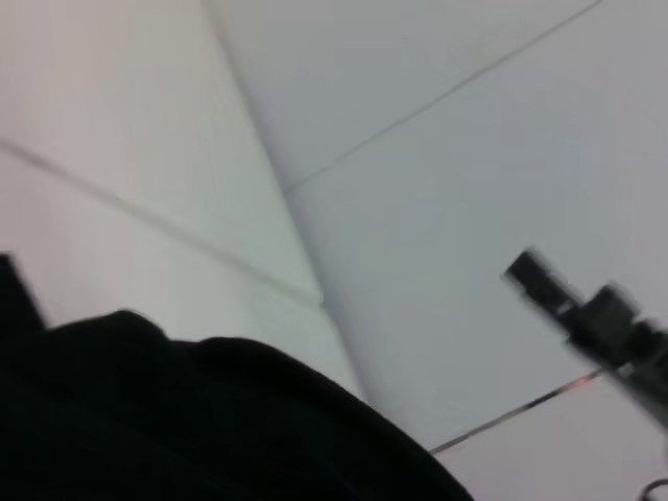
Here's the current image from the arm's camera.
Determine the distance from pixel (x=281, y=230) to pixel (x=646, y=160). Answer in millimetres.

approx. 433 mm

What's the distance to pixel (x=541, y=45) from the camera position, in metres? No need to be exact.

approx. 0.79 m

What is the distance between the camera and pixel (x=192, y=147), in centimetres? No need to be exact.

approx. 64 cm

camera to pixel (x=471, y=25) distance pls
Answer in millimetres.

approx. 828 mm

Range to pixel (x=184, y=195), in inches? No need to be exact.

approx. 22 in

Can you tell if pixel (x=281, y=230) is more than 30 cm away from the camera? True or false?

true

